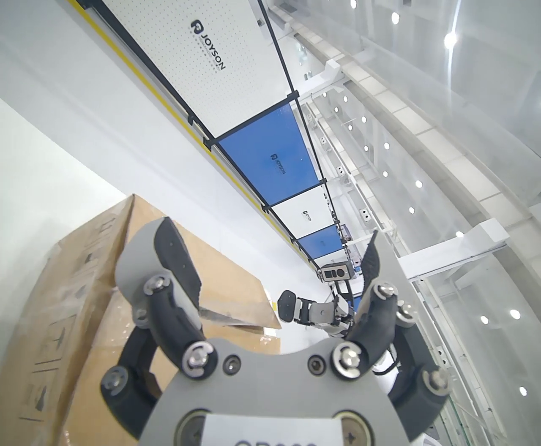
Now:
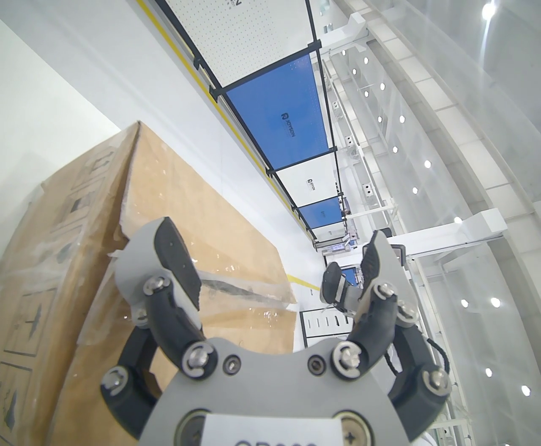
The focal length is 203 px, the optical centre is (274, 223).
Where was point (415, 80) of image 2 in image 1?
[392, 110]
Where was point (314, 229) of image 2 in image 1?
[316, 259]
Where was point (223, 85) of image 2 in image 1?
[215, 136]
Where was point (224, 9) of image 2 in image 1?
[211, 73]
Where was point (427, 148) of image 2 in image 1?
[415, 170]
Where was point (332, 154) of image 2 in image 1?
[323, 186]
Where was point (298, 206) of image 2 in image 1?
[297, 238]
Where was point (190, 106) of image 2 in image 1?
[187, 157]
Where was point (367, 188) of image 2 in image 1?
[365, 213]
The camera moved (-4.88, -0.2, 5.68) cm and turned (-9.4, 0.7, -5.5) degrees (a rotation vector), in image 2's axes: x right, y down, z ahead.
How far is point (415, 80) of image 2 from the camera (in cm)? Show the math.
Same point in image 1: (392, 110)
Lens distortion: too large to triangulate
Estimated depth ≈ 471.7 cm
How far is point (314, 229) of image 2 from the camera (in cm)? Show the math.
Same point in image 1: (316, 259)
Lens distortion: small
Corrected for the turn = (316, 259) rotated by (9.4, -0.7, 5.5) degrees = (311, 229)
Shift in x = 311 − 314 = -3 px, too small to triangulate
Estimated depth ≈ 506.1 cm
